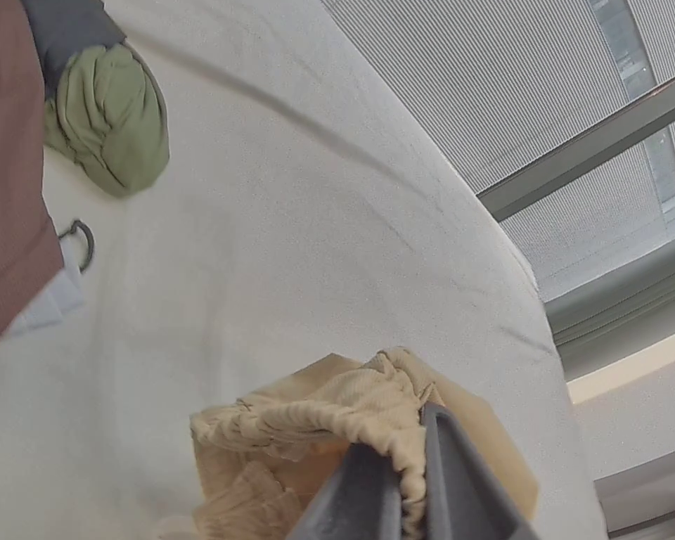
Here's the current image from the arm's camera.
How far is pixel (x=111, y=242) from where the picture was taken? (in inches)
About 10.2 in from the camera.
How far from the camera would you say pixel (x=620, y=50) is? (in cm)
Somewhere near 94.2 cm.
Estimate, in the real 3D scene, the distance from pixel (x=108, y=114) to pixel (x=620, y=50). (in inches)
About 61.6 in.
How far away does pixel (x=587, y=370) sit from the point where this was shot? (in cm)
That's 177.0 cm.
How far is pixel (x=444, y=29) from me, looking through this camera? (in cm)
The depth is 103.8 cm.
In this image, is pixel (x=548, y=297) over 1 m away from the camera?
yes
